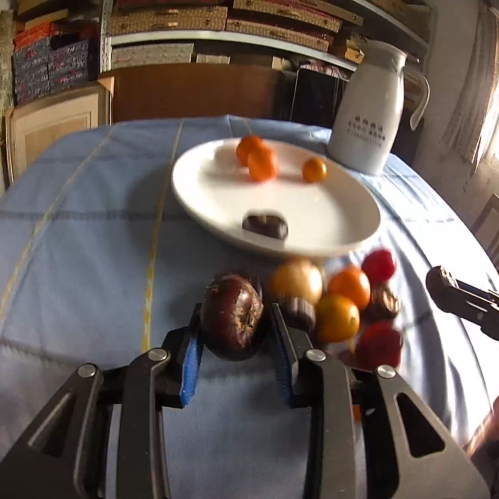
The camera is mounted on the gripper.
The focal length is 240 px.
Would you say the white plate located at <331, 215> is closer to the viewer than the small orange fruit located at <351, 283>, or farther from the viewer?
farther
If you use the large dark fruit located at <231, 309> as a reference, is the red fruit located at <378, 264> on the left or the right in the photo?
right
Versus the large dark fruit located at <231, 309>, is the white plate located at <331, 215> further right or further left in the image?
right
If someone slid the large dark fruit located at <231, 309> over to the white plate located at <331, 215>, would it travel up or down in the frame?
up
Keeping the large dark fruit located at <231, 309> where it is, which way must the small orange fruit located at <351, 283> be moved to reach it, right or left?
left
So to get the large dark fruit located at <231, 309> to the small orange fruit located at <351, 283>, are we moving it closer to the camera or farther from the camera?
farther
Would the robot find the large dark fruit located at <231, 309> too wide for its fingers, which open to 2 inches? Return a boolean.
False
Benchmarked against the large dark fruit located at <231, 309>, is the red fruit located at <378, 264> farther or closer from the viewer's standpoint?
farther
